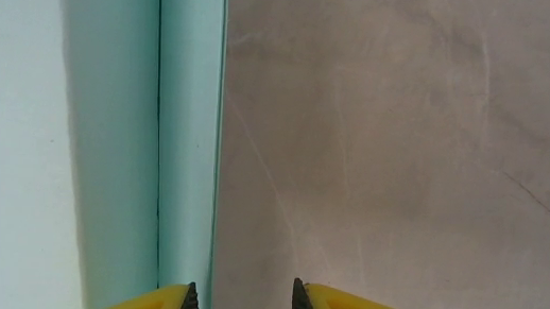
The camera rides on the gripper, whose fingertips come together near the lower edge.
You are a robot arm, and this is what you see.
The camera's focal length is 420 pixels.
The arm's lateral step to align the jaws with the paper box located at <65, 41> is 3.3 cm to the left.
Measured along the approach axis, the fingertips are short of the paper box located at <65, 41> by 0.7 cm.
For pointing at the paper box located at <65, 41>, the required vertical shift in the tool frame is up.
